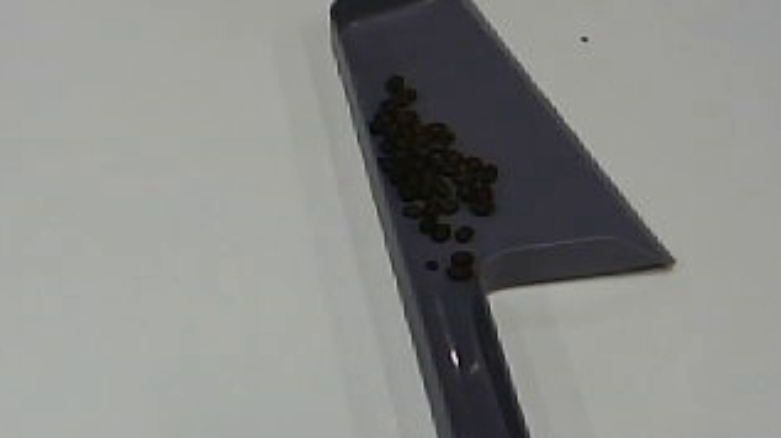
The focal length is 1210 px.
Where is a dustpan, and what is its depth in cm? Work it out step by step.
Position in the image: (545, 205)
Endpoints: (402, 298), (650, 231)
Size in pixels = √((650 − 402)² + (298 − 231)²) = 257 px
Physical size ≈ 11.4 cm
Distance = focal length × physical size / size in pixels = 1210 × 11.4 / 257 = 53.7 cm
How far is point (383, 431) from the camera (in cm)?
46.0
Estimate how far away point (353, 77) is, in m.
0.58
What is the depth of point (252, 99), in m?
0.58
